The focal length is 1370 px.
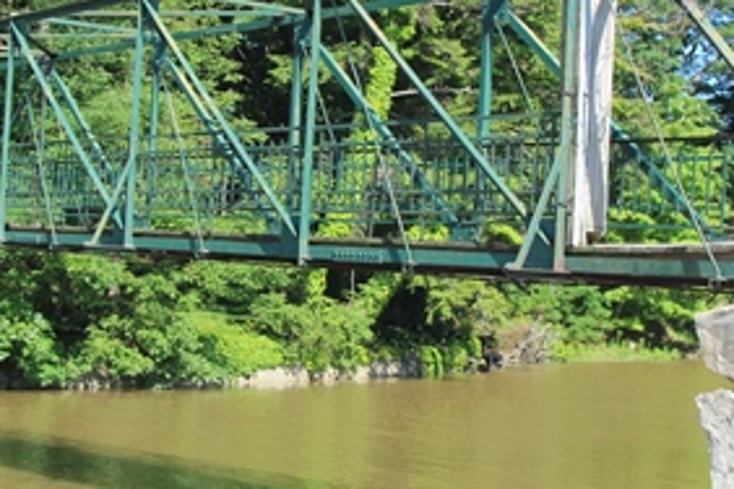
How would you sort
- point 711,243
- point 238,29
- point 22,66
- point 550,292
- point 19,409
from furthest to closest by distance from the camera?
point 550,292 → point 22,66 → point 19,409 → point 238,29 → point 711,243

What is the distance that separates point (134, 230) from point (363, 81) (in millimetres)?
19952

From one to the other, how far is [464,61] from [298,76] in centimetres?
1860

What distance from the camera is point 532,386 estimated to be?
30202mm

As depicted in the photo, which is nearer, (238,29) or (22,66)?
(238,29)

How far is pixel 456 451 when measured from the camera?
20.4 meters

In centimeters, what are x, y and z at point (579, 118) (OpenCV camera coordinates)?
(165, -98, 1060)

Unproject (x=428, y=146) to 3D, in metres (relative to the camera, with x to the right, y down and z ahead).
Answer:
(0.56, -0.89, 12.37)

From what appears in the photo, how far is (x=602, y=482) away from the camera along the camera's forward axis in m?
17.6

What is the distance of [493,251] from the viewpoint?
36.2 feet

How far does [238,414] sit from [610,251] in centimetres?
1481

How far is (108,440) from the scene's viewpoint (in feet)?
68.6

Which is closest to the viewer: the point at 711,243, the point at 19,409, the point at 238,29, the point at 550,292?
the point at 711,243

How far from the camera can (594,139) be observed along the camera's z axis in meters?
11.3

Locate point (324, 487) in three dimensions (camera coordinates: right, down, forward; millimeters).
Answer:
(-536, 3043, 17122)

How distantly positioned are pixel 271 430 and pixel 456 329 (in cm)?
1165

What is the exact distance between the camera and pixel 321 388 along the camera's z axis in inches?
1142

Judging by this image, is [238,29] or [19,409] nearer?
[238,29]

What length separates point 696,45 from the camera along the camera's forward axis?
139ft

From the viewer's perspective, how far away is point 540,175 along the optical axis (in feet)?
39.6

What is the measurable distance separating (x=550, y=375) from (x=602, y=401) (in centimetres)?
556

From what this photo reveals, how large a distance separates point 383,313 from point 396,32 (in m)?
6.84
